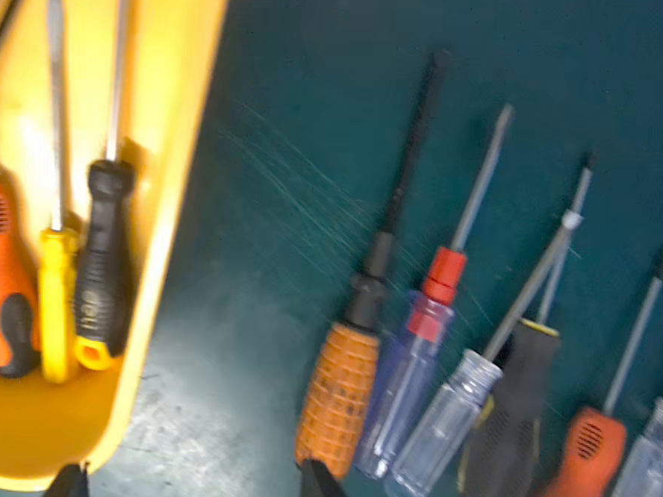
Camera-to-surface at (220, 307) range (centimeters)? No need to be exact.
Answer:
About 23 centimeters
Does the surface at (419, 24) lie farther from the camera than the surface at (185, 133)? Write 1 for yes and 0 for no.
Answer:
1
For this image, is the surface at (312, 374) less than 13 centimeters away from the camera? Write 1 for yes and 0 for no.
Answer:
0
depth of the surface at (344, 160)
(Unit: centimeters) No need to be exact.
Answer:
About 24 centimeters
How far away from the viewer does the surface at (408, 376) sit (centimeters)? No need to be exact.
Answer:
About 24 centimeters
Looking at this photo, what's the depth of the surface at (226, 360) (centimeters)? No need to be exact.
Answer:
About 24 centimeters
